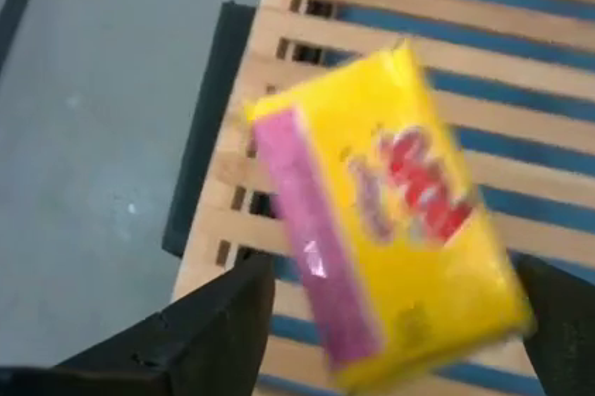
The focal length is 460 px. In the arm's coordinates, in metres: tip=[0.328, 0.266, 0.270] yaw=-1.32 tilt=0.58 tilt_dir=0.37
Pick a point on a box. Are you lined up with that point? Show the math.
Box: pixel (384, 219)
Where the gripper would land: (394, 273)
Offset right in the image ≈ -0.002 m
Offset up in the image ≈ 0.010 m
Image right, in the arm's axes = (cos(yaw), sin(yaw)) = (cos(-1.32), sin(-1.32)) = (0.248, -0.969)
Image up, in the arm's axes = (-sin(yaw), cos(yaw)) = (0.969, 0.248)
Move = offset right × image right + offset up × image up = -0.002 × (0.248, -0.969) + 0.010 × (0.969, 0.248) = (0.009, 0.004) m
Target = tip + move = (0.328, 0.266) + (0.009, 0.004) = (0.337, 0.270) m
Distance to move = √(0.009² + 0.004²) = 0.010 m
Lined up (within 0.02 m)? 0.010 < 0.02, so yes
